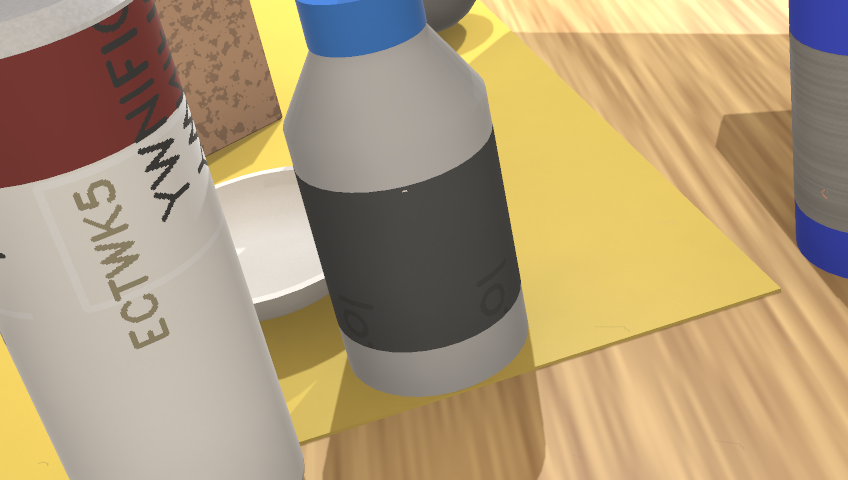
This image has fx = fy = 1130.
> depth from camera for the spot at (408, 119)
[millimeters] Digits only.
264
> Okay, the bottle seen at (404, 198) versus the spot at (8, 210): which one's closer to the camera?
spot at (8, 210)
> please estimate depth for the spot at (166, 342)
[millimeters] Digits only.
230
